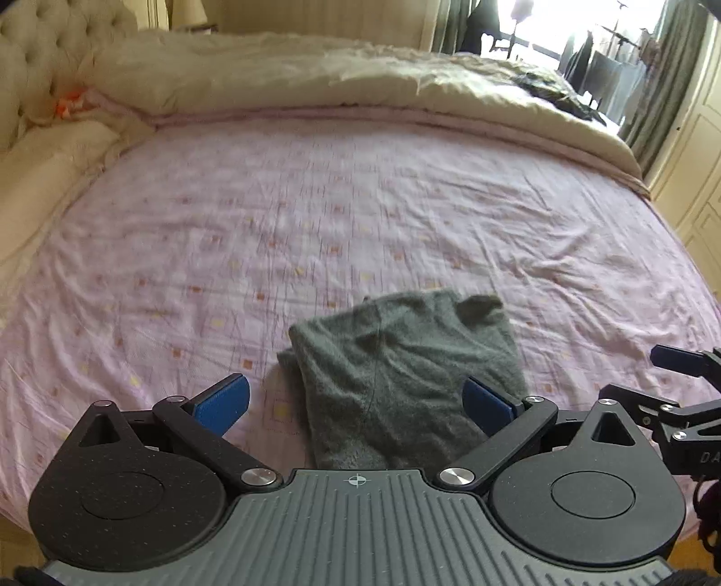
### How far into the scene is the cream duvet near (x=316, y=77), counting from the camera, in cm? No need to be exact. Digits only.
64

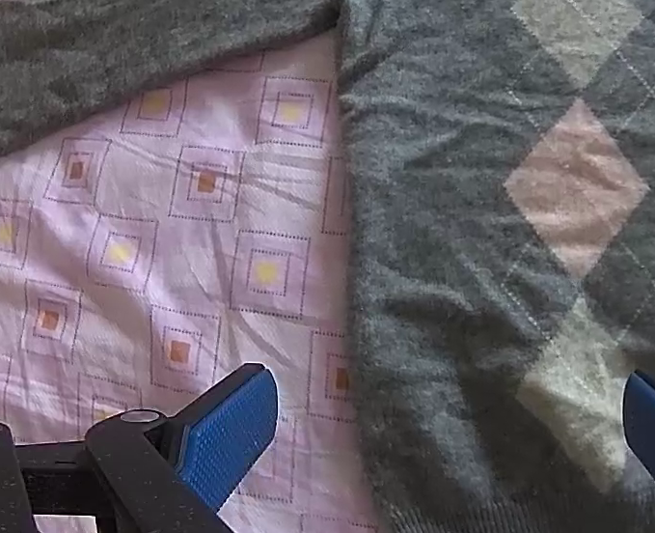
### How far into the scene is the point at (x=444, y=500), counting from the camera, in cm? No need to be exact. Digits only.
30

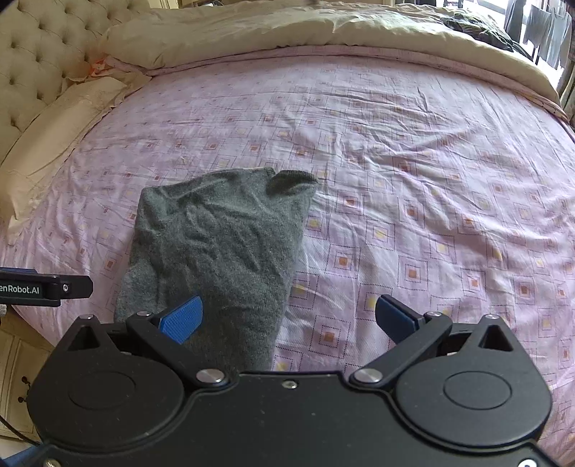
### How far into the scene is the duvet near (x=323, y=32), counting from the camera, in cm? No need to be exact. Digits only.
60

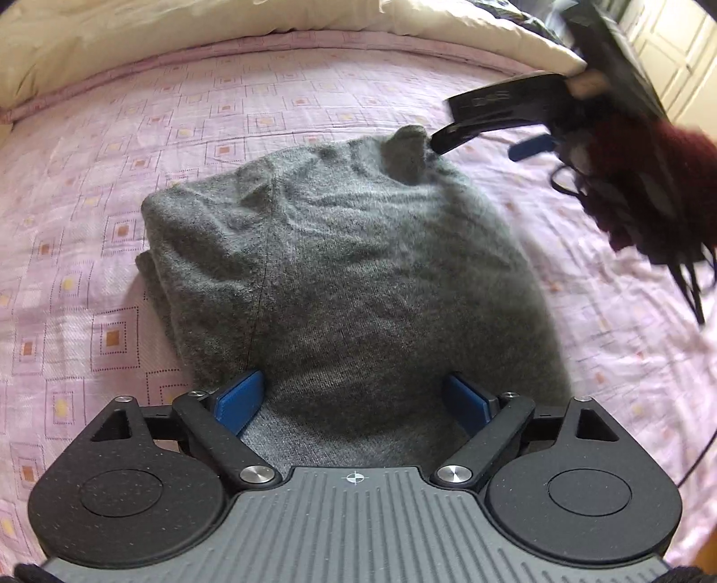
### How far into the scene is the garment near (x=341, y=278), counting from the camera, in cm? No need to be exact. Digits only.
15

